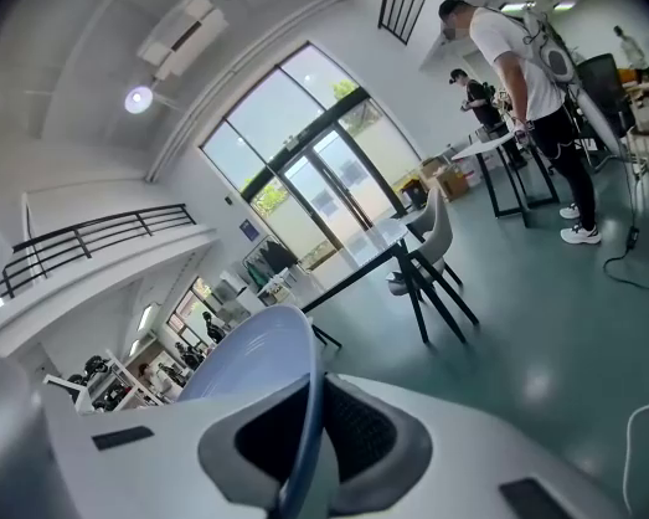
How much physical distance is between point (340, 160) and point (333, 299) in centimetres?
286.5

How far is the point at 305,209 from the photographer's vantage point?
13.308 feet

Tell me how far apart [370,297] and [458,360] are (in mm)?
1282

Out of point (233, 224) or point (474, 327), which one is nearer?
point (474, 327)

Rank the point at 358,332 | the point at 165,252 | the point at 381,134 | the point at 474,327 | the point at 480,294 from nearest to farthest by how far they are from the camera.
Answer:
the point at 474,327, the point at 480,294, the point at 358,332, the point at 165,252, the point at 381,134

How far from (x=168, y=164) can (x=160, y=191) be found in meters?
0.67

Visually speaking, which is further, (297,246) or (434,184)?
(297,246)

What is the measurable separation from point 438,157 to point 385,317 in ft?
10.12

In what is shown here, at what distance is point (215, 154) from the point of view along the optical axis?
12.640ft

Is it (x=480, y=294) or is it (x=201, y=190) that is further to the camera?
(x=201, y=190)

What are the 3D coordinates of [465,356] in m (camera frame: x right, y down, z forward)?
(0.764, 0.500, 0.779)

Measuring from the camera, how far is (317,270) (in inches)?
59.22

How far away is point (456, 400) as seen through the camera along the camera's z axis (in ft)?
2.06

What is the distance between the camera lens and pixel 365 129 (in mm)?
3528

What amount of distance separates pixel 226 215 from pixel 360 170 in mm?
3050

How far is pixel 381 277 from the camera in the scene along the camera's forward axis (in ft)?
7.51

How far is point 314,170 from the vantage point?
12.666 ft

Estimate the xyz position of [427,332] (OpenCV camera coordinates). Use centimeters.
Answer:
(69.9, 47.6, 111.0)

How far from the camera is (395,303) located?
1.64 metres

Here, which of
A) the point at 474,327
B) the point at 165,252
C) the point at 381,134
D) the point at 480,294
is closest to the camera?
the point at 474,327

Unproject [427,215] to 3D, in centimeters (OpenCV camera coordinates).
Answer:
(64.2, -28.7, 109.1)

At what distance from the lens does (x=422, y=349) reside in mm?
1022

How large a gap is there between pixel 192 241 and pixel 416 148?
4817mm
